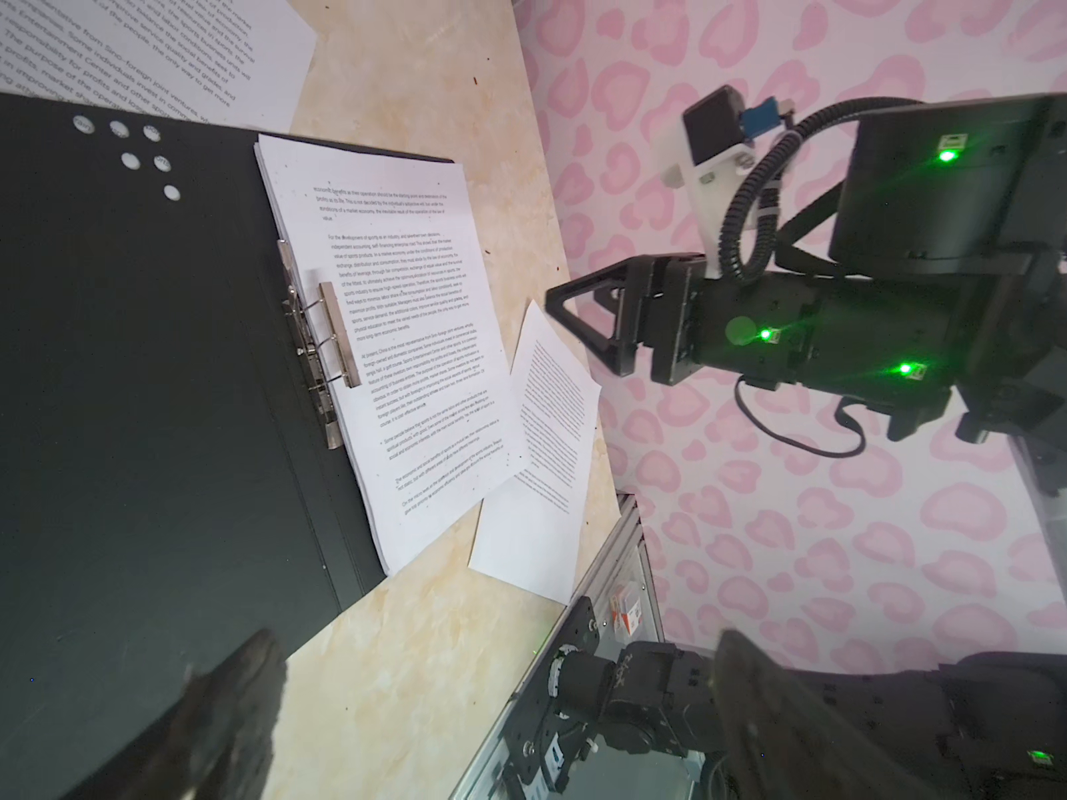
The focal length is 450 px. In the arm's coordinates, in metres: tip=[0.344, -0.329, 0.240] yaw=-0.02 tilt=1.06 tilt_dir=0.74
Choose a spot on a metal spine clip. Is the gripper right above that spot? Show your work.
Metal spine clip: pixel (308, 348)
Spot straight below the gripper: (139, 561)
Offset right in the image ~ 0.081 m
Offset up in the image ~ 0.123 m
Image right, in the arm's axes = (cos(yaw), sin(yaw)) = (cos(-0.02), sin(-0.02)) = (1.000, -0.020)
Image up, in the arm's axes = (-sin(yaw), cos(yaw)) = (0.020, 1.000)
Move = offset right * image right + offset up * image up = 0.081 * (1.000, -0.020) + 0.123 * (0.020, 1.000) = (0.083, 0.121) m
Target = tip + move = (0.344, -0.329) + (0.083, 0.121) = (0.427, -0.208) m
Distance to move = sqrt(0.083**2 + 0.121**2) = 0.147 m
Lined up (within 0.02 m)? 0.147 >= 0.02, so no
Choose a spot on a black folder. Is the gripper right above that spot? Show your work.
Black folder: pixel (117, 507)
Spot straight below the gripper: (139, 561)
Offset right in the image ~ -0.012 m
Offset up in the image ~ 0.026 m
Image right, in the arm's axes = (cos(yaw), sin(yaw)) = (cos(-0.02), sin(-0.02)) = (1.000, -0.020)
Image up, in the arm's axes = (-sin(yaw), cos(yaw)) = (0.020, 1.000)
Move = offset right * image right + offset up * image up = -0.012 * (1.000, -0.020) + 0.026 * (0.020, 1.000) = (-0.011, 0.026) m
Target = tip + move = (0.344, -0.329) + (-0.011, 0.026) = (0.333, -0.303) m
Distance to move = sqrt((-0.011)**2 + 0.026**2) = 0.028 m
Lined up (within 0.02 m)? 0.028 >= 0.02, so no
